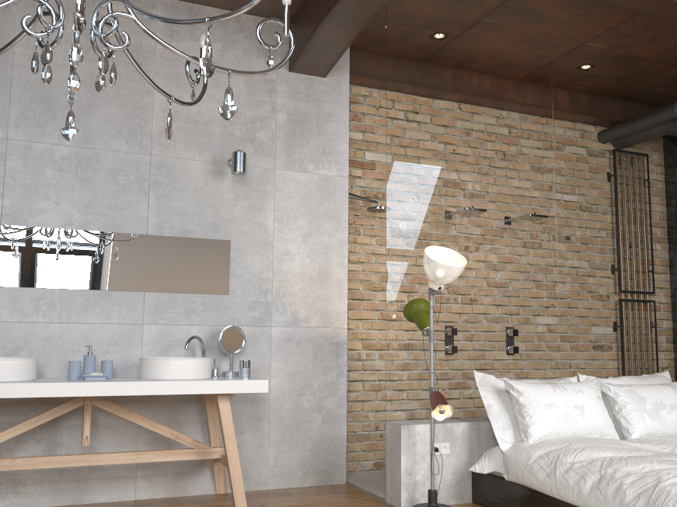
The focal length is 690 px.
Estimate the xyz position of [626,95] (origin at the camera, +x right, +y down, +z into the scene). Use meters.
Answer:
(2.33, -1.28, 5.53)

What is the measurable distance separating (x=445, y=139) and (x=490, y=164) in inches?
15.4

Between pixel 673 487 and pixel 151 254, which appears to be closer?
pixel 673 487

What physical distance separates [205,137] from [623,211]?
10.6ft

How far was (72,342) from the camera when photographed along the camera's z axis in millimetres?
4321

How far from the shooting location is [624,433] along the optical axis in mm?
4384

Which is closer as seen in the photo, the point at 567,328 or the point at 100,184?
the point at 100,184

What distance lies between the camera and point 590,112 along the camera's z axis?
5354 mm

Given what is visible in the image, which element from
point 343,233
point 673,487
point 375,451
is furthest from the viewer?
point 375,451

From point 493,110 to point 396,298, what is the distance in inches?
63.1

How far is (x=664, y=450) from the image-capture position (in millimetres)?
3971

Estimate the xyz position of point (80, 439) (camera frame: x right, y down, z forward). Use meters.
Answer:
(-1.59, 1.15, 4.27)

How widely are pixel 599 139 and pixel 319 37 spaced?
92.2 inches

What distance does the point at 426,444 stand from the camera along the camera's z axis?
13.9 ft

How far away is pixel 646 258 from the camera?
5401 millimetres

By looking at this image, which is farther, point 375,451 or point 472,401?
point 375,451

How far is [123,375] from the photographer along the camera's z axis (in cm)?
441

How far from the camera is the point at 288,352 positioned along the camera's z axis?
4.85 meters

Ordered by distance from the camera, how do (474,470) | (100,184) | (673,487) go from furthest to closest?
1. (100,184)
2. (474,470)
3. (673,487)

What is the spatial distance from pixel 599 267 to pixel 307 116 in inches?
97.9

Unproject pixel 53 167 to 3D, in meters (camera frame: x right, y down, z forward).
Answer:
(-1.81, -0.55, 4.40)

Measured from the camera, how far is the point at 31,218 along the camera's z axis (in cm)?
432

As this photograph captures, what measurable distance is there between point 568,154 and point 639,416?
200 centimetres
